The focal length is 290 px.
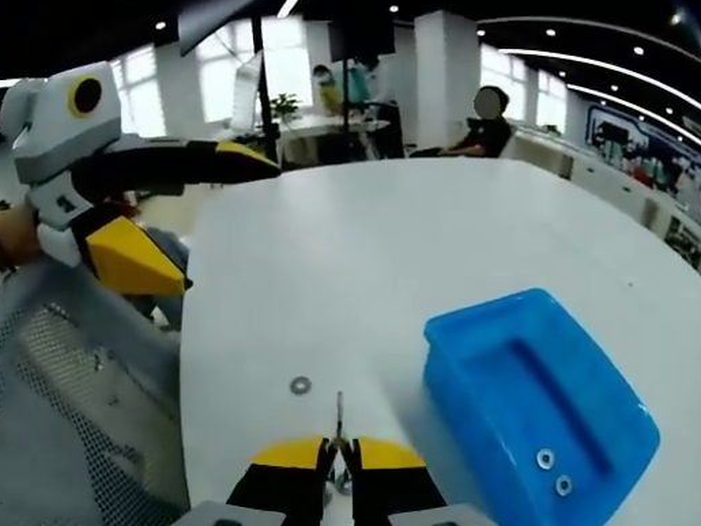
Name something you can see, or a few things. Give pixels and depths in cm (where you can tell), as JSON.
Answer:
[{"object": "thin metal tweezers", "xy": [338, 415]}, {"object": "container", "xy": [538, 411], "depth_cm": 16.0}]

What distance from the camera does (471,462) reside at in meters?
0.135

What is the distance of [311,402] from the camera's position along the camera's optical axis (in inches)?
7.19

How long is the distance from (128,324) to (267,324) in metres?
0.129

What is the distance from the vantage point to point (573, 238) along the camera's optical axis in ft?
1.344

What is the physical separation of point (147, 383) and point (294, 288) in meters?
0.174

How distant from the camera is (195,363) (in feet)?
0.688

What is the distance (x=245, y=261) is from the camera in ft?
1.135

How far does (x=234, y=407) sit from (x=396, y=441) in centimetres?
11.7

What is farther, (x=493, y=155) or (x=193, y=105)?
(x=193, y=105)

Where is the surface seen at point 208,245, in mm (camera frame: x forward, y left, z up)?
(392, 210, 31)

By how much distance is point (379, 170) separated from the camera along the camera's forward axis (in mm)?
689

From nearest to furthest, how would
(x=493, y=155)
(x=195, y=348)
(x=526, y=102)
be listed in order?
(x=195, y=348) < (x=493, y=155) < (x=526, y=102)

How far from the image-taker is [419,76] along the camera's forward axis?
339.9 centimetres

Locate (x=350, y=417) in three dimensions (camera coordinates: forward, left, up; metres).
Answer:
(0.173, -0.001, -0.103)

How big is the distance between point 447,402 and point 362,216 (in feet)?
1.076

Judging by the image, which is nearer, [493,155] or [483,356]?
[483,356]

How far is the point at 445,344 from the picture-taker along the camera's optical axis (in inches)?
6.29
